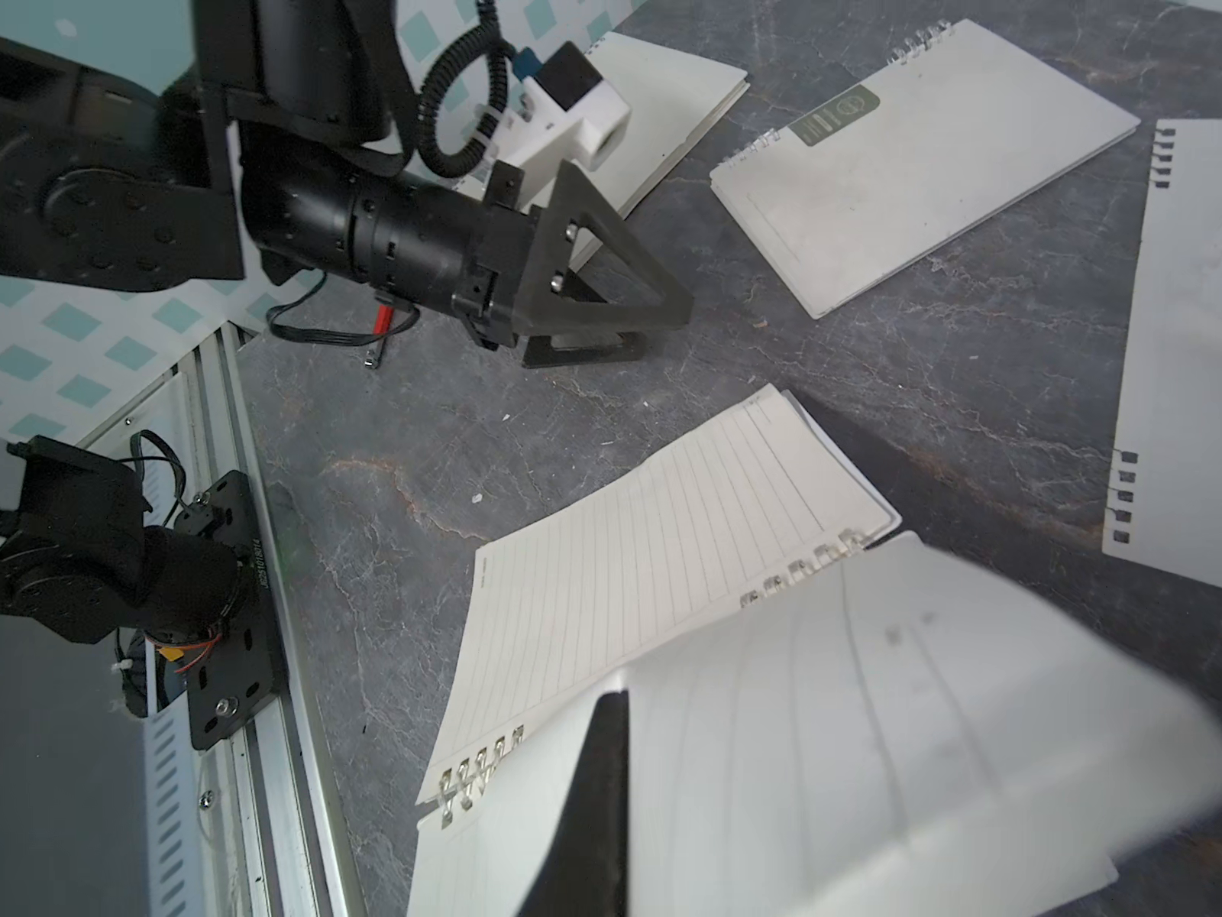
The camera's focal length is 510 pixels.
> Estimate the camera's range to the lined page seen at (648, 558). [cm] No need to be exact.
~30 cm
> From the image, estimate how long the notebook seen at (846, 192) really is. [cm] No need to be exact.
~23 cm
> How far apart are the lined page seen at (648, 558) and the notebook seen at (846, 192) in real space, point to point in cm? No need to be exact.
~28 cm
